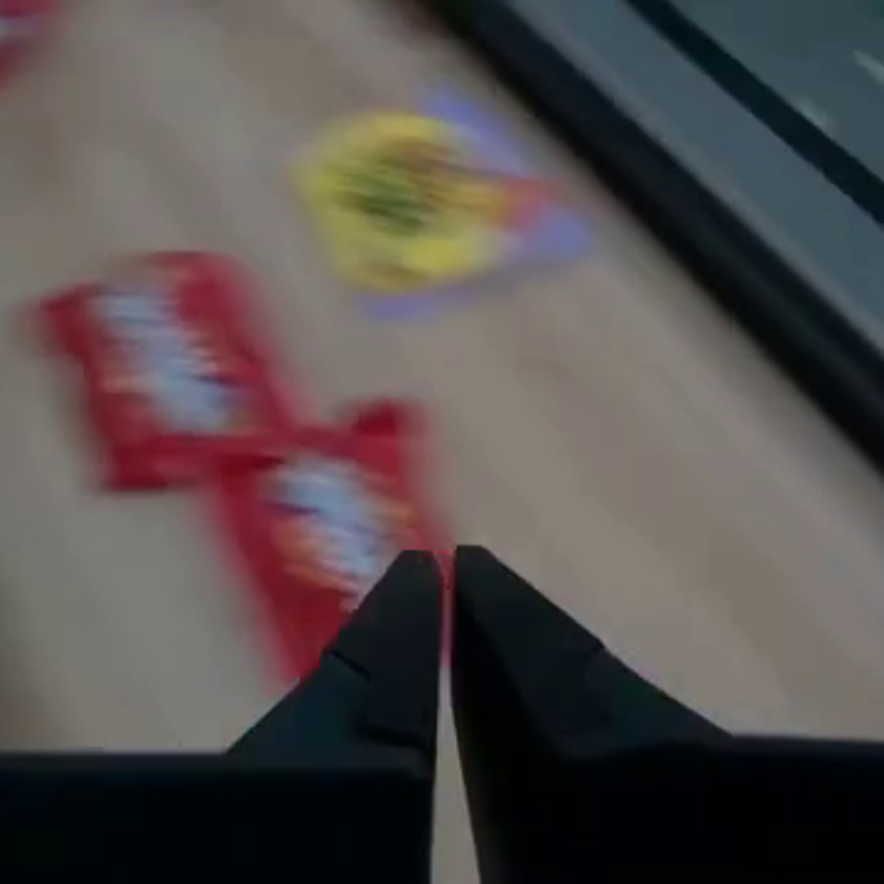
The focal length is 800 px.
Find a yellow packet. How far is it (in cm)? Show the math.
Pixel: (411, 190)
Opposite edges: (319, 237), (476, 167)
Size in the image = √((476 - 319)² + (237 - 167)²) = 172 px
True size ≈ 6.2 cm
Distance = focal length · true size / size in the image = 800 · 6.2 / 172 = 28.8 cm
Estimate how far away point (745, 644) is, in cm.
22.8
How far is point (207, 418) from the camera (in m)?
0.246
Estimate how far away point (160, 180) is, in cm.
29.0
